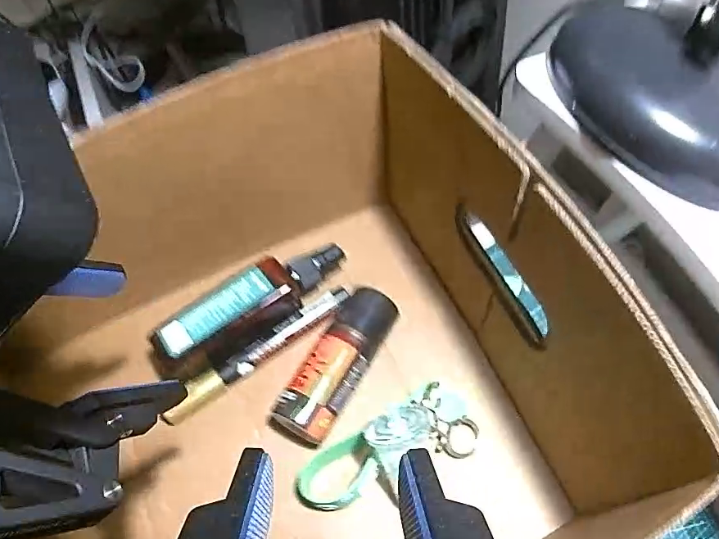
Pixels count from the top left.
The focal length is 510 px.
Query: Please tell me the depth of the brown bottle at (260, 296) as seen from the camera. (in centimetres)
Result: Roughly 30.5 centimetres.
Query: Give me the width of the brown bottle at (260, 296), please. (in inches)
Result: Roughly 1.6 inches.
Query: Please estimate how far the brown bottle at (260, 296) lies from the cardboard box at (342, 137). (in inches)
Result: Roughly 4.4 inches.
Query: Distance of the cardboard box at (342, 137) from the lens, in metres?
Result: Roughly 0.298 metres.
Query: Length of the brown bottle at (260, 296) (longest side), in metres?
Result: Roughly 0.138 metres.
